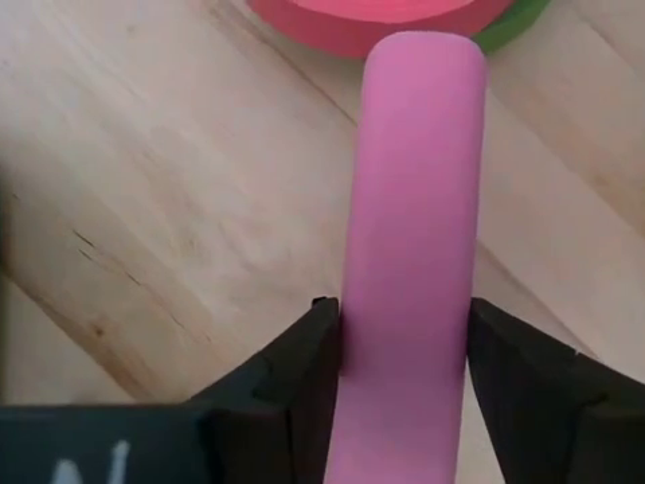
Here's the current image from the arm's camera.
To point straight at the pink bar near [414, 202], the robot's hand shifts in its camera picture up.
